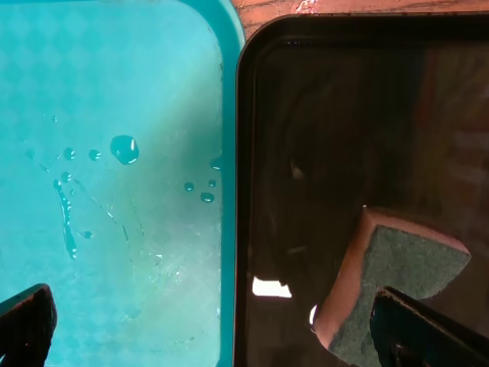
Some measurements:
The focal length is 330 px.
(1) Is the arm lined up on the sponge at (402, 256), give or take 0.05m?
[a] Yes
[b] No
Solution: b
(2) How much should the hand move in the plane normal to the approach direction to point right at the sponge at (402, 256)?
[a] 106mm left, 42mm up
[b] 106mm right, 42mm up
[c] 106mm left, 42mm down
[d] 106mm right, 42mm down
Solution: d
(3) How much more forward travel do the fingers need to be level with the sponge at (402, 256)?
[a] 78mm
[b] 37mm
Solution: a
